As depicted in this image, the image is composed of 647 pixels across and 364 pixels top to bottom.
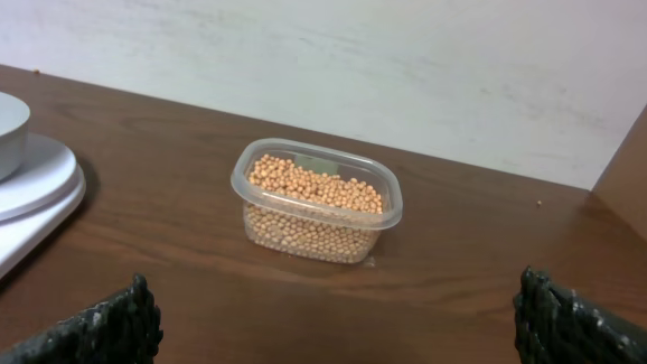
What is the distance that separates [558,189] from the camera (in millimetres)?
628

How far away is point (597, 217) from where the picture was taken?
1.854 feet

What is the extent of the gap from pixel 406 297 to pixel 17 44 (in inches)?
25.93

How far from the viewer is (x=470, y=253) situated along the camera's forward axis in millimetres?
410

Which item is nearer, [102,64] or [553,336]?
[553,336]

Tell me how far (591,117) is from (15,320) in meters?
0.785

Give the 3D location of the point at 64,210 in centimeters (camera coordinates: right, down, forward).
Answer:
(-21.9, 2.4, 30.9)

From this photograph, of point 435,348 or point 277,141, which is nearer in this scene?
point 435,348

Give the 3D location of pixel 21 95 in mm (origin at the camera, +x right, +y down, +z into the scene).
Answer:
(-425, -121, 516)

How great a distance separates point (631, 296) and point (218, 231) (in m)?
0.467

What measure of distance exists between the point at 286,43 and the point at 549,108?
0.447 m

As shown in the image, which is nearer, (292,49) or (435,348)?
(435,348)

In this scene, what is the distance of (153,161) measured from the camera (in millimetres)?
437

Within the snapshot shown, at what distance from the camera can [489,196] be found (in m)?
0.547

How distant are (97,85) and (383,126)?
0.469 m

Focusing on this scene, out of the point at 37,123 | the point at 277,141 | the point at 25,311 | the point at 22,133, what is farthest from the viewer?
the point at 37,123

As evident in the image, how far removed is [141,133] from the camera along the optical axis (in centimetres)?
48.8

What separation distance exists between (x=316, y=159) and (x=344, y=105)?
0.757 ft

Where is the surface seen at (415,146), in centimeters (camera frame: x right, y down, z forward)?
(16.1, -6.2, 63.1)

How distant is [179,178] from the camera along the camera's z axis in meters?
0.418

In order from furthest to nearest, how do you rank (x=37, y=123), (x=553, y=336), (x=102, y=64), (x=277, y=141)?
(x=102, y=64) → (x=37, y=123) → (x=277, y=141) → (x=553, y=336)

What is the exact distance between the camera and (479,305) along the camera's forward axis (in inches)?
13.44

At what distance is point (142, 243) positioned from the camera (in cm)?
32.2
